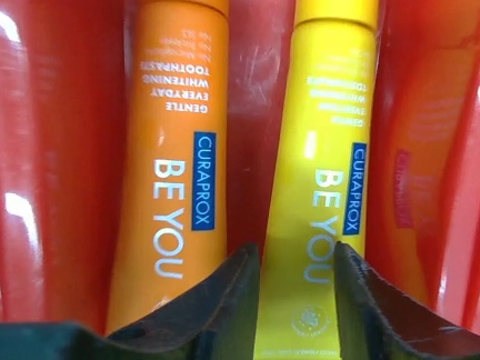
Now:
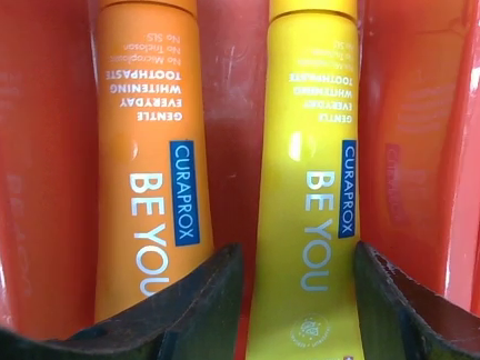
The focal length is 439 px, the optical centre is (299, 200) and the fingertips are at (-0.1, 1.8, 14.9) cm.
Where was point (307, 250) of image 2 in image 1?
[312, 243]
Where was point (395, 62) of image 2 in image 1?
[408, 73]
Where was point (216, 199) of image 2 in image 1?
[231, 189]
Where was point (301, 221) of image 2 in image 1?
[308, 216]
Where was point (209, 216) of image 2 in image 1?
[224, 204]
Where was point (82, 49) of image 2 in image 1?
[116, 39]
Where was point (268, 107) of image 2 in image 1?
[287, 106]
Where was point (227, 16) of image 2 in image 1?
[254, 18]
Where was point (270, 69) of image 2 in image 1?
[291, 71]
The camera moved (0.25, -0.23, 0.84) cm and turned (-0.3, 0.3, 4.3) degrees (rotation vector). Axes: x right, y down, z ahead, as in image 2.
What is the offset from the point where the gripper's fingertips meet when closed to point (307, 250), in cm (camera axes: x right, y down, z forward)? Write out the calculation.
In image 1: (312, 243)
Lens distortion: small
Without the rotation = (312, 243) rotated by (0.3, -0.3, -4.3) degrees = (313, 240)
Disparity in y = 240 - 250 = -10 px
Pixels from centre = 240 - 200 = 40 px
Depth = (focal length * move down - pixels from centre * move ahead) / disparity = (439 * (-0.23) - 40 * 0.84) / (-10) = (-100.97 - 33.6) / (-10) = -134.57 / (-10) = 13.5 cm
Right of the camera = (x - centre x) * depth / focal length = (307 - 299) * 13.5 / 439 = 0.2 cm
Down from the camera = (y - centre y) * depth / focal length = (250 - 200) * 13.5 / 439 = 1.5 cm
Offset = (right, down, depth) - fingertips = (0.2, 1.5, 13.5) - (-0.1, 1.8, 14.9) = (0.3, -0.3, -1.4) cm
Between the fingers? maybe
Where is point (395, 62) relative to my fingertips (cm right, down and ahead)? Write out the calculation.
In image 1: (408, 73)
Lens distortion: small
Without the rotation = (408, 73) rotated by (0.3, -0.3, -4.3) degrees = (396, 63)
Disparity in x = 396 - 395 = 1 px, too small to triangulate
Depth by eye ≈ 13.4 cm
Right of the camera = (x - centre x) * depth / focal length = (395 - 299) * 13.4 / 439 = 2.9 cm
Down from the camera = (y - centre y) * depth / focal length = (62 - 200) * 13.4 / 439 = -4.2 cm
Offset = (right, down, depth) - fingertips = (2.9, -4.2, 13.4) - (-0.1, 1.8, 14.9) = (3.0, -6.0, -1.5) cm
Between the fingers? no
